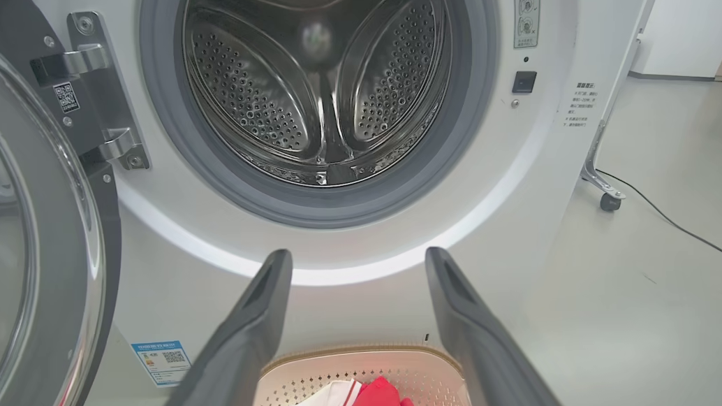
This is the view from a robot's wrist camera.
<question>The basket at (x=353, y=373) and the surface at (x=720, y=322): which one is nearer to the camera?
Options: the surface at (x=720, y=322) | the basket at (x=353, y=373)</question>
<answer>the basket at (x=353, y=373)</answer>
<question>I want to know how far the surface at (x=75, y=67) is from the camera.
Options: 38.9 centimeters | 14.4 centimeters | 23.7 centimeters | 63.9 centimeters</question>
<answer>23.7 centimeters</answer>
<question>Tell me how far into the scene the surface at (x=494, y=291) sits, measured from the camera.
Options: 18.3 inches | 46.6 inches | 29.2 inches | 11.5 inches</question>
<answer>18.3 inches</answer>
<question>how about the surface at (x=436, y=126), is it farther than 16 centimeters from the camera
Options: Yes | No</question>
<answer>Yes</answer>
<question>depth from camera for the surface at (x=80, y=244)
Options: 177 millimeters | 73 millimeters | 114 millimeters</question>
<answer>177 millimeters</answer>
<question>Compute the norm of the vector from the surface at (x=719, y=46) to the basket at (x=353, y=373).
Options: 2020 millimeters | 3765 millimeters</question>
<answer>3765 millimeters</answer>
